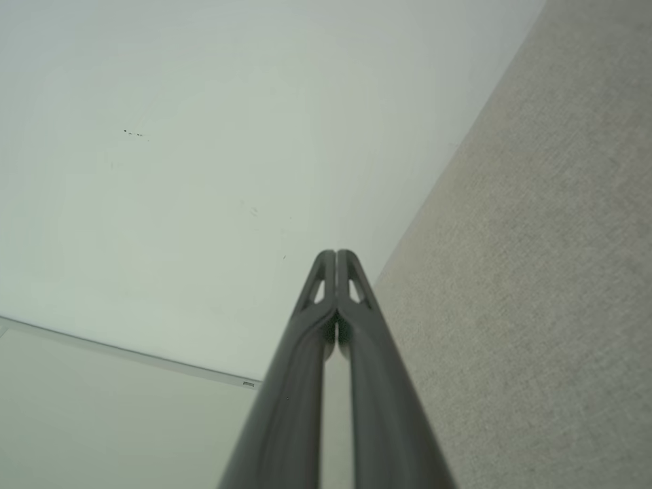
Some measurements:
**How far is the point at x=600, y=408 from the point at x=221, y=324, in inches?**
35.2

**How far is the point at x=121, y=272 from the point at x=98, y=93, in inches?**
17.4

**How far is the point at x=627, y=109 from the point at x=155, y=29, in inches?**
23.9

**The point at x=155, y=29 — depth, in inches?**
20.1

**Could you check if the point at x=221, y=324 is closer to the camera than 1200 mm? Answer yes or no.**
yes

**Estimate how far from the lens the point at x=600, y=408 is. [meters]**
0.148

